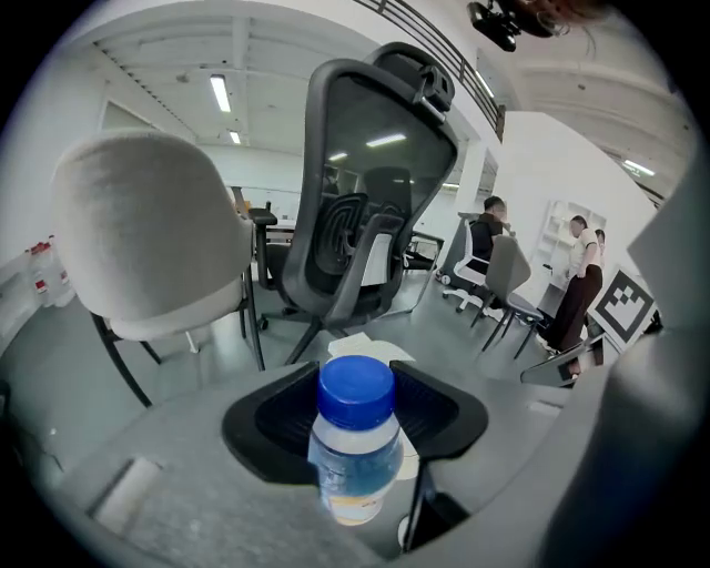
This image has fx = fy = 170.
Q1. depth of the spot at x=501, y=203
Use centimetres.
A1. 133.7

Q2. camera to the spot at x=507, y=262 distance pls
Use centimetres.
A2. 89.1

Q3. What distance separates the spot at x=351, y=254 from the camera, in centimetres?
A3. 47.6

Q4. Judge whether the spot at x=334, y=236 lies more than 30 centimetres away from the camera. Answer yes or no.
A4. Yes.

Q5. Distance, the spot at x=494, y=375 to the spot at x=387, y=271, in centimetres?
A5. 108.1

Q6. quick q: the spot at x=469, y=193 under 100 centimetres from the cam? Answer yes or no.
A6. No.

